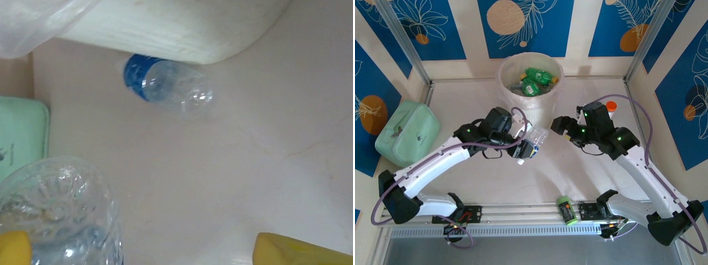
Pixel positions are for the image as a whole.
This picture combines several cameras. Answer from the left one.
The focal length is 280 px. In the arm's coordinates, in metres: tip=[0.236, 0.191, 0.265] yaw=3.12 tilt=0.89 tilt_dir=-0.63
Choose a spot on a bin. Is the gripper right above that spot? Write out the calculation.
Bin: at (196, 21)
Where the gripper would land: (323, 181)
Error right in the image ~ -0.071 m
Error up in the image ~ 0.141 m
Image right, in the arm's axes = (cos(yaw), sin(yaw)) = (cos(3.12), sin(3.12)) = (-1.000, 0.022)
Image up, in the arm's axes = (-sin(yaw), cos(yaw)) = (-0.022, -1.000)
Move = error right * image right + error up * image up = -0.071 * (-1.000, 0.022) + 0.141 * (-0.022, -1.000) = (0.068, -0.143) m
Target = tip + move = (0.236, 0.191) + (0.068, -0.143) = (0.304, 0.048) m
Distance to move = sqrt(0.068**2 + (-0.143)**2) = 0.158 m
Lined up (within 0.02 m)? 0.158 >= 0.02, so no
